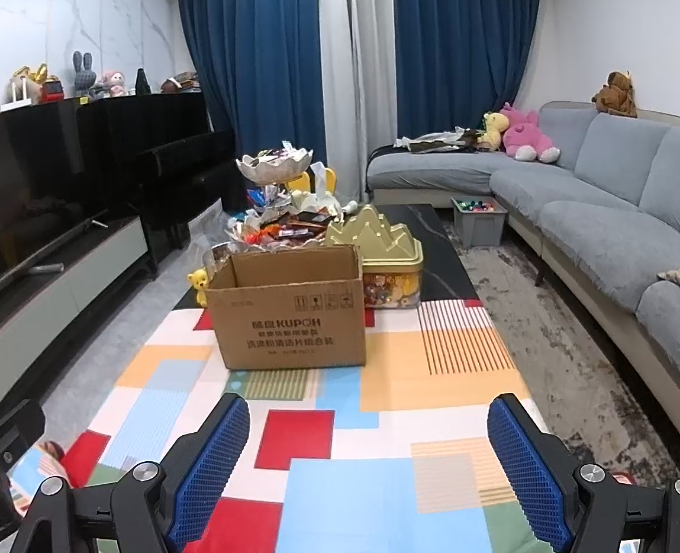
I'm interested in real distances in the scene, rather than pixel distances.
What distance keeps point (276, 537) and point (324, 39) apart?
2.972 metres

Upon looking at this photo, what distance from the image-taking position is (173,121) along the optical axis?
2338 millimetres

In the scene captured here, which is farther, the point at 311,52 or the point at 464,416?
the point at 311,52

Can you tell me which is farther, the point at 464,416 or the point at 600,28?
the point at 600,28

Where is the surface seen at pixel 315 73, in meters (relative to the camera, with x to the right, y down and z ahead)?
(-0.219, -1.582, 2.526)

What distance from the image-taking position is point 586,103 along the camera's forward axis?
6.284 feet

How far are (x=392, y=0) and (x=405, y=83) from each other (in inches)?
29.08

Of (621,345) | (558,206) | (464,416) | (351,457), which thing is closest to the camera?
(351,457)

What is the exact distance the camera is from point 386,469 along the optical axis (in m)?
0.391

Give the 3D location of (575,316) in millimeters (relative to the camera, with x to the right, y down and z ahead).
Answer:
(952, 153, 1253)

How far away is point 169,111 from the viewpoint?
7.462 feet

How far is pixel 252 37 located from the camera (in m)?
2.413

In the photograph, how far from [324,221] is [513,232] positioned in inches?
61.22

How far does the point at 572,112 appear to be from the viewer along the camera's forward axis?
6.496 ft

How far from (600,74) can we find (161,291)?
3.122 meters

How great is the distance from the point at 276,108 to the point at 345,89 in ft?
1.833

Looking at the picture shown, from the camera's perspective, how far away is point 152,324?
1539 mm

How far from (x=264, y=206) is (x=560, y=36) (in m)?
2.839

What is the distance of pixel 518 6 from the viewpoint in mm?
2125

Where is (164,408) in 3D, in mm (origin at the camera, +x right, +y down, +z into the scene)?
(-285, 205, 510)

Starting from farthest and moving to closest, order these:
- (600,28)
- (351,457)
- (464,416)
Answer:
(600,28) > (464,416) > (351,457)

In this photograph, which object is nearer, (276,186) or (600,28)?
(276,186)

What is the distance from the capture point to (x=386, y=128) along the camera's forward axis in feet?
9.077
